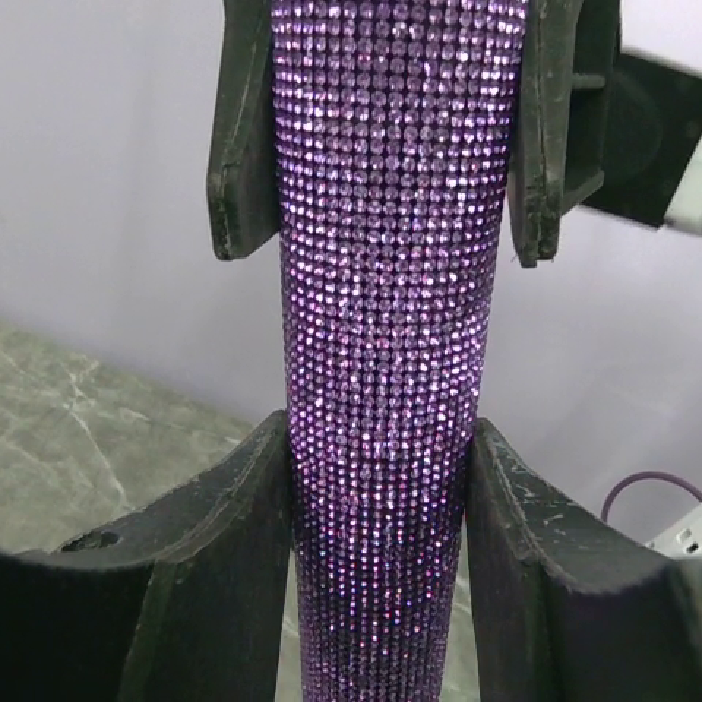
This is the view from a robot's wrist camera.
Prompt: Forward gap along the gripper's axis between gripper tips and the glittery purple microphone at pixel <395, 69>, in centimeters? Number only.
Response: 1.5

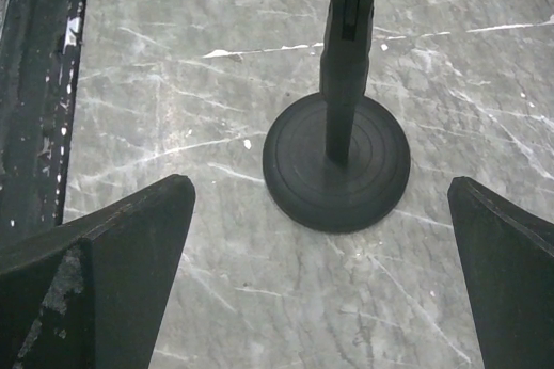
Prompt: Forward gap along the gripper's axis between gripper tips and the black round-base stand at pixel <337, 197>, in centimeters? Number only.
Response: 9.3

